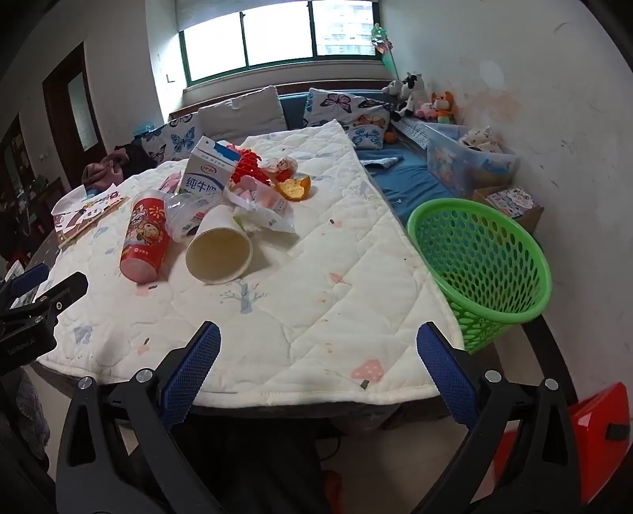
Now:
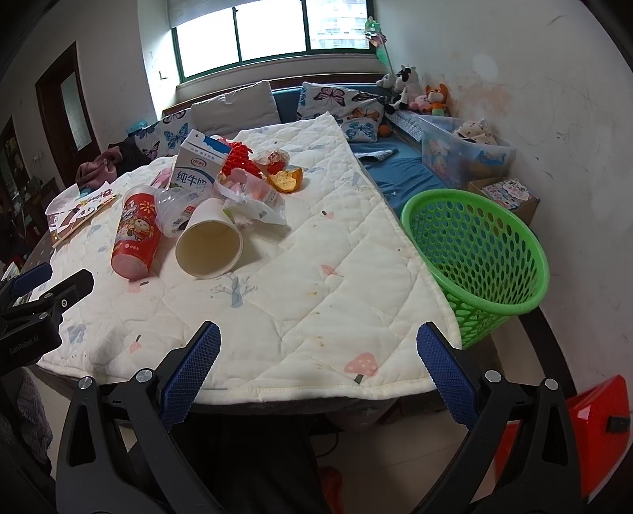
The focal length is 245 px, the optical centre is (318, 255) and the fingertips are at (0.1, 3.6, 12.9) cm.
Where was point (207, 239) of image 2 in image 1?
[216, 245]
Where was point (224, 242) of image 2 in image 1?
[234, 248]
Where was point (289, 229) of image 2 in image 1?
[297, 237]
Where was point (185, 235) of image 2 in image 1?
[196, 241]
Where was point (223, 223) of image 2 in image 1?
[233, 230]
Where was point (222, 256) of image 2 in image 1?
[231, 262]
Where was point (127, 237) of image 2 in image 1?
[136, 241]
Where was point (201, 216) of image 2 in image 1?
[211, 222]
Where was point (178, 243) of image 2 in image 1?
[188, 249]
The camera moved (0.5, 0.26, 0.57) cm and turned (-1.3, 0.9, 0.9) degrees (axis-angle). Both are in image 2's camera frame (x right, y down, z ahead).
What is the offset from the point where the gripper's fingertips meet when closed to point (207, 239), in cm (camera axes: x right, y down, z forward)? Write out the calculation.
Match in image 1: (216, 245)
Lens distortion: small
Without the rotation = (216, 245) rotated by (1.3, -0.9, -0.9) degrees = (211, 241)
Disparity in x = 211 - 207 = 4 px, too small to triangulate
Estimated depth ~ 24.6 cm
Right of the camera ~ -12.1 cm
Down from the camera ~ -1.7 cm
Offset = (right, down, depth) - fingertips = (-12.1, -1.7, 24.6) - (0.1, 3.6, 12.9) = (-12.2, -5.3, 11.7) cm
Would the fingertips close on that exact spot? no
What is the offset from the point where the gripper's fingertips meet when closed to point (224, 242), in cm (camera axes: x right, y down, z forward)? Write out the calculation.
Match in image 1: (234, 248)
Lens distortion: small
Without the rotation = (234, 248) rotated by (1.3, -0.9, -0.9) degrees = (229, 244)
Disparity in x = 229 - 224 = 5 px, too small to triangulate
Estimated depth ~ 25.4 cm
Right of the camera ~ -10.3 cm
Down from the camera ~ -1.4 cm
Offset = (right, down, depth) - fingertips = (-10.3, -1.4, 25.4) - (0.1, 3.6, 12.9) = (-10.4, -5.0, 12.5) cm
Would the fingertips close on that exact spot? no
